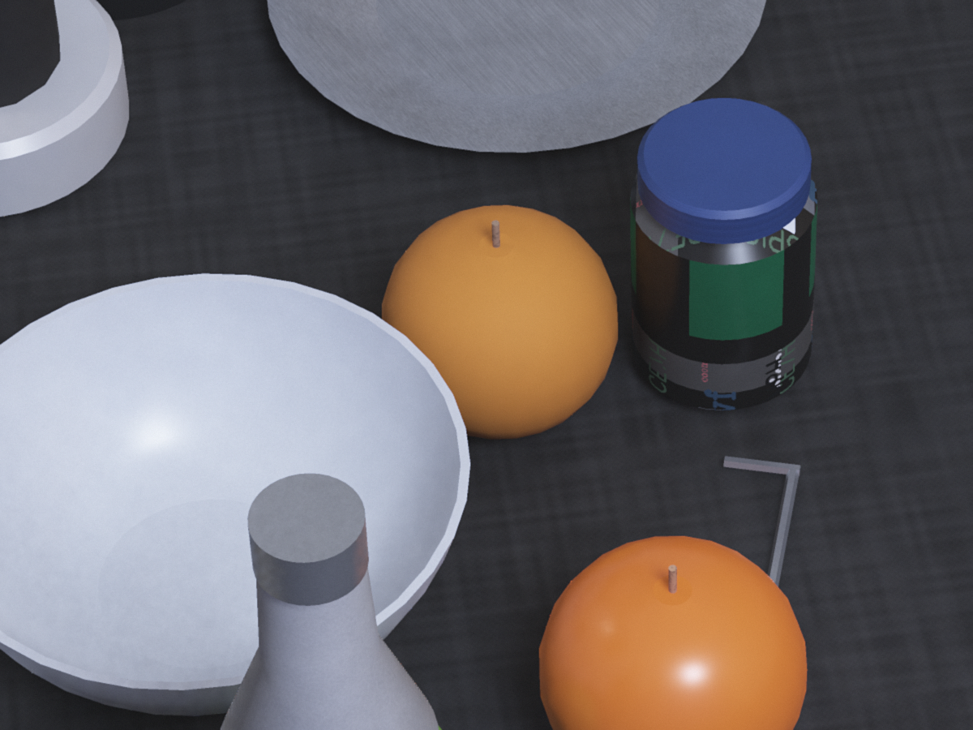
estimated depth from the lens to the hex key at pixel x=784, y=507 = 1.34 metres
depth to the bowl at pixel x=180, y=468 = 1.36 metres
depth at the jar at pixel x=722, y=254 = 1.32 metres
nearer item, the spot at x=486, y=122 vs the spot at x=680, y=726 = The spot at x=680, y=726
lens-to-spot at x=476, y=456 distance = 1.37 metres
